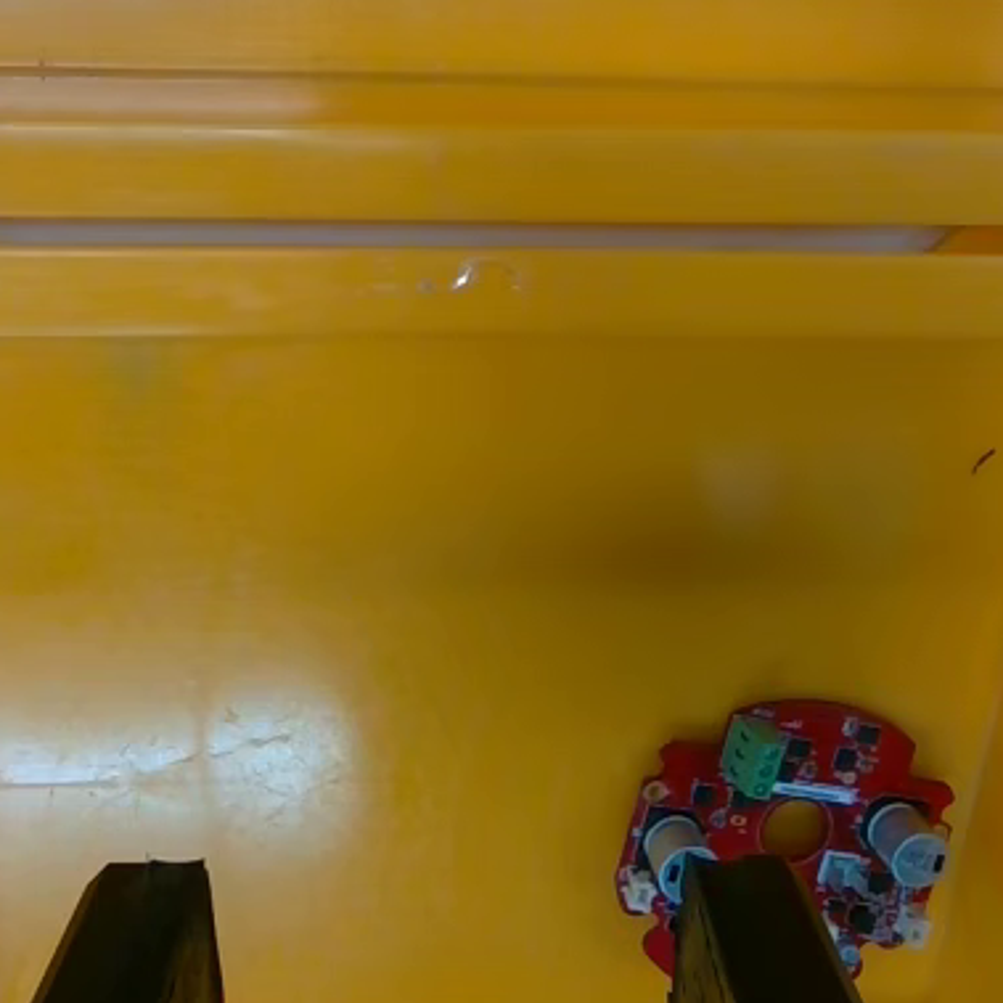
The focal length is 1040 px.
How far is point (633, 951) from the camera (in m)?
0.30
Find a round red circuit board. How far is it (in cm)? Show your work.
Pixel: (861, 792)
Endpoints: (628, 837), (946, 837)
Size in the image = 946 - 628 = 318 px
Actual size ≈ 8.2 cm
Distance = focal length · actual size / size in the image = 1040 · 8.2 / 318 = 26.8 cm
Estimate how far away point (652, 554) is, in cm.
25.7
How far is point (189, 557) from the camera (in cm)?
24.9
